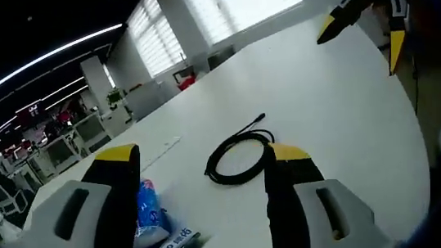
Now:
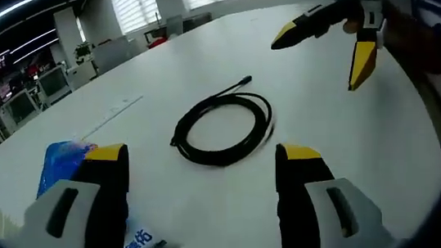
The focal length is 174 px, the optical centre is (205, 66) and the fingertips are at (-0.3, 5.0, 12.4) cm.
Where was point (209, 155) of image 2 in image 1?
[231, 178]
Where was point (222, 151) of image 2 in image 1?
[241, 174]
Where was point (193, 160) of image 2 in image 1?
[221, 183]
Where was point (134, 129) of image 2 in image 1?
[176, 166]
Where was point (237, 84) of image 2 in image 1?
[253, 122]
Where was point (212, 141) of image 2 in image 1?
[234, 168]
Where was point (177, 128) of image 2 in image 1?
[208, 162]
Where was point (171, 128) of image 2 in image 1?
[204, 163]
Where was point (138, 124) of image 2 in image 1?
[179, 162]
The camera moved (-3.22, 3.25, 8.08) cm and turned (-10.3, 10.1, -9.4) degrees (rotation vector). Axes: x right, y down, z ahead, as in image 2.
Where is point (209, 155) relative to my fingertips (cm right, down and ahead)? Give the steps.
In image 1: (231, 178)
Lens distortion: significant, but it mostly cancels in the depth
Corrected for the turn = (231, 178) rotated by (10.3, -10.1, 9.4) degrees = (185, 138)
Parallax in x = 185 - 209 = -24 px
Pixels from centre = 185 - 205 = -20 px
Depth = (focal length * move right - pixels from centre * move ahead) / parallax = (174 * (-3.22) - (-20) * 8.08) / (-24) = (-560.28 - (-161.6)) / (-24) = -398.68 / (-24) = 16.6 cm
Right of the camera: about 0.4 cm
Down from the camera: about 9.4 cm
From the fingertips = (right, down, depth) - fingertips = (0.4, 9.4, 16.6) - (-0.3, 5.0, 12.4) = (0.7, 4.4, 4.2) cm
Between the fingers? no
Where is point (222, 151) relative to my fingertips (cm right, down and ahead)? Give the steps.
In image 1: (241, 174)
Lens distortion: too large to triangulate
Depth by eye: about 17.6 cm
Right of the camera: about 1.9 cm
Down from the camera: about 9.5 cm
From the fingertips = (right, down, depth) - fingertips = (1.9, 9.5, 17.6) - (-0.3, 5.0, 12.4) = (2.2, 4.5, 5.2) cm
Between the fingers? no
